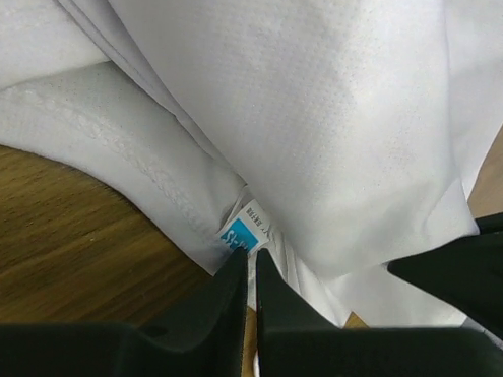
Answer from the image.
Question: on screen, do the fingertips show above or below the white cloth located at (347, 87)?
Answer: below

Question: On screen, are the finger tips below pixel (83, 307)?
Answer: no

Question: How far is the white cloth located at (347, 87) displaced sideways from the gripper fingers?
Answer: 0.023 m right

